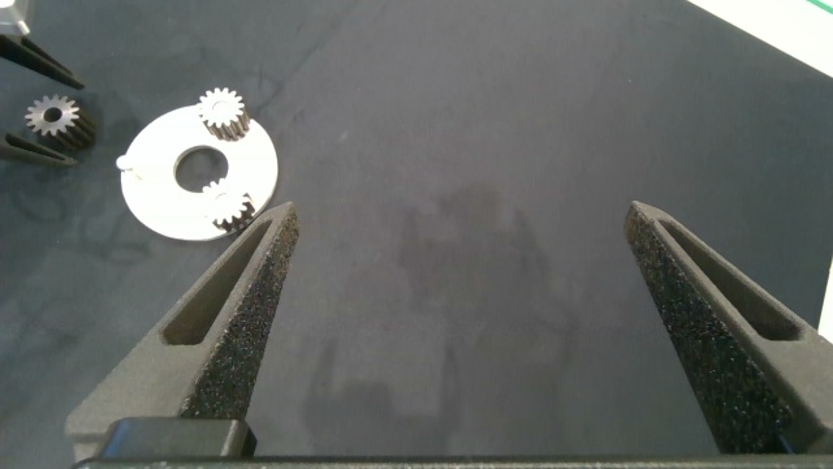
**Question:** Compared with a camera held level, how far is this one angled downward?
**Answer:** 72 deg

